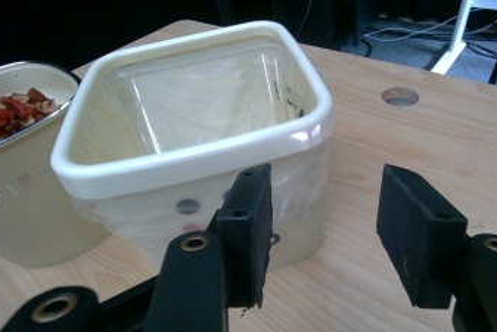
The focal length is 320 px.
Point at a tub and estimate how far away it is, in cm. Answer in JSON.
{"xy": [196, 133], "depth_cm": 32.3}
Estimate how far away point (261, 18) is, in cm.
160.5
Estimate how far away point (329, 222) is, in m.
0.302
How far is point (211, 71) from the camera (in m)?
0.290
